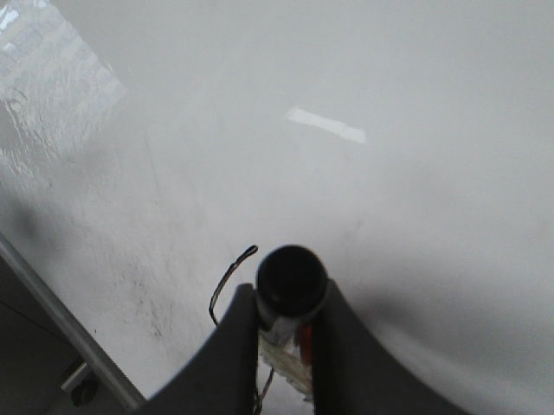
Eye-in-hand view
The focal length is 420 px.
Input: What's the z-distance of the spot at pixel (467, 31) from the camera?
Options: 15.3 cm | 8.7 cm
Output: 15.3 cm
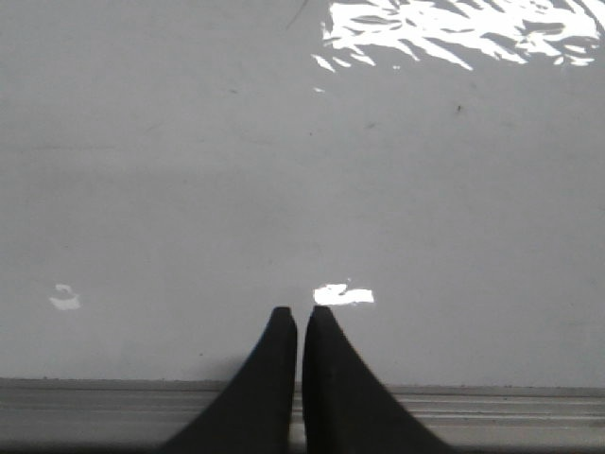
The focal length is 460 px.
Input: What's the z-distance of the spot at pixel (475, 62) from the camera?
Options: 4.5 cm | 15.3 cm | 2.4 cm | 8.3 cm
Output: 15.3 cm
